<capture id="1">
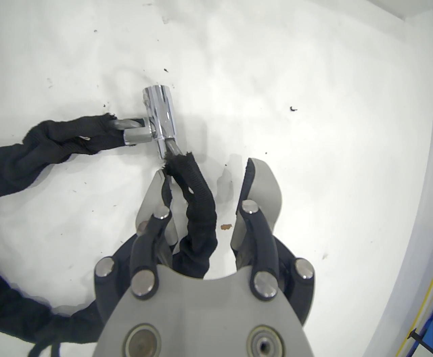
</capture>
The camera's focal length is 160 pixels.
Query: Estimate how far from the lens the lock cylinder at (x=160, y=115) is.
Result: 4.2 in
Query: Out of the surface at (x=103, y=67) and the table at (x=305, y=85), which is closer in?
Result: the surface at (x=103, y=67)
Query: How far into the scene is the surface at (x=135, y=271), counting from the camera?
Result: 2.4 in
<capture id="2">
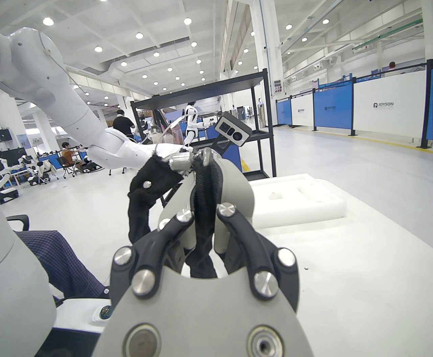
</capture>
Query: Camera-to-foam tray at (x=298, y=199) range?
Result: 17.5 in
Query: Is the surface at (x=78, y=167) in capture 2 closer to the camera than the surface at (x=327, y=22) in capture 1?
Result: nope
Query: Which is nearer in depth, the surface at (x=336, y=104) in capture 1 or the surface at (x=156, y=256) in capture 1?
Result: the surface at (x=156, y=256) in capture 1
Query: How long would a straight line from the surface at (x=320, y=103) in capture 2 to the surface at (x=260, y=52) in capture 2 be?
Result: 72.1 in
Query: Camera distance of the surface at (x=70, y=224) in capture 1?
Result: 4.9 in
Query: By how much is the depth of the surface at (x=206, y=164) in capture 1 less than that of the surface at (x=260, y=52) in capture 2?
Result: 136.6 in
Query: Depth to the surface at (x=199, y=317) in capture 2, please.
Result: 1.9 in
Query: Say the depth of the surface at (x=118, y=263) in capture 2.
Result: 2.6 in
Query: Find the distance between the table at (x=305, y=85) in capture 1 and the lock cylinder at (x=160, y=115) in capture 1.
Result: 5.1 in
